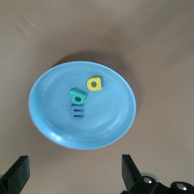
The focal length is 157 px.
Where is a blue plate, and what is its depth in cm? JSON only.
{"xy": [117, 117], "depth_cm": 31.6}
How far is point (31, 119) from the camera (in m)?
0.341
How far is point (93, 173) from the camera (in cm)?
43.1
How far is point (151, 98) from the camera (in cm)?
30.2
